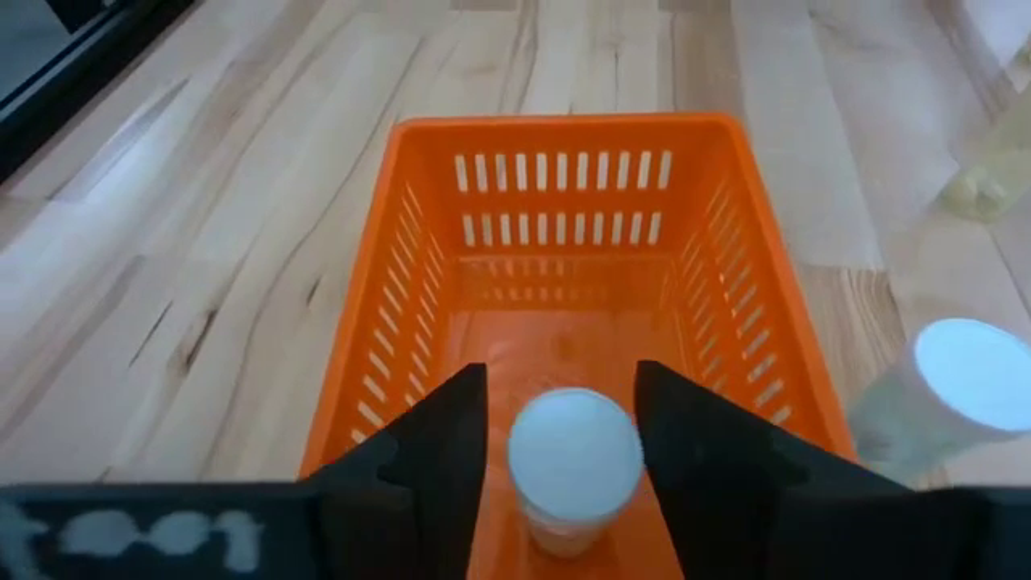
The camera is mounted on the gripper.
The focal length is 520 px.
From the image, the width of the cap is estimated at 0.021m.
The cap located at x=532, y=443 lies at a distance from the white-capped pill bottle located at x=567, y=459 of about 0.006m.
